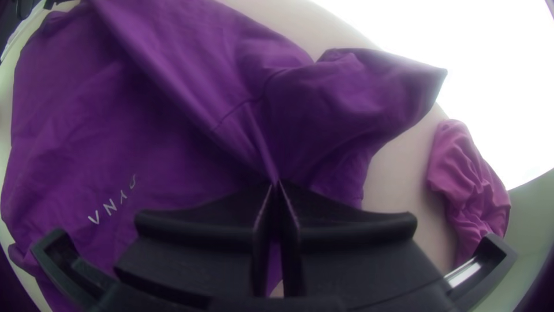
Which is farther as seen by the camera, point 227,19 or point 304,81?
point 227,19

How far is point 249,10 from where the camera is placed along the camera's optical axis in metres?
0.215

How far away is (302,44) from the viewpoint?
0.207 m

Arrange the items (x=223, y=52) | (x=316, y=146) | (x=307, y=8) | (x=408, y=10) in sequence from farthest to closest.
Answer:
(x=408, y=10), (x=307, y=8), (x=223, y=52), (x=316, y=146)

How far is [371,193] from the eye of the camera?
15.4cm

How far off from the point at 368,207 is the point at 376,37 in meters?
0.259

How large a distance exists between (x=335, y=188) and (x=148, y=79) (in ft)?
0.552

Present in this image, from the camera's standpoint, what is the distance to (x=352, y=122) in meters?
0.115

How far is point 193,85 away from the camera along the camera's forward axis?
0.407 ft

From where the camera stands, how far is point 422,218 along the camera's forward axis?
15.5 centimetres

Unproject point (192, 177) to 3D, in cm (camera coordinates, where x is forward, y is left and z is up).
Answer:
(12.4, 5.8, -3.0)

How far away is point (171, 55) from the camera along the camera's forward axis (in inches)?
5.12

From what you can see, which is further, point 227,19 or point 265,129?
point 227,19

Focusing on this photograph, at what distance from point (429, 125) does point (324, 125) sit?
204 millimetres

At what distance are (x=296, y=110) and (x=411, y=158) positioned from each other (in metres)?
0.155

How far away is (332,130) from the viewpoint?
0.376ft

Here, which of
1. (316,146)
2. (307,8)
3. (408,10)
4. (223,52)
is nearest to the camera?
(316,146)

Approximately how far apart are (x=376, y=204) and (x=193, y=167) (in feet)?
0.499

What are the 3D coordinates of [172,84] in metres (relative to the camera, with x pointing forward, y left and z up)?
(0.119, 0.072, 0.033)

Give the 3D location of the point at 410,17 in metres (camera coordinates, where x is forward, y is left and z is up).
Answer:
(0.327, -0.311, 0.269)

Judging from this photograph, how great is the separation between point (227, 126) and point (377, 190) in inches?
5.45

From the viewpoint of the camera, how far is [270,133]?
12.3cm

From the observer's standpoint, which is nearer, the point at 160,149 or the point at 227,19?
the point at 160,149
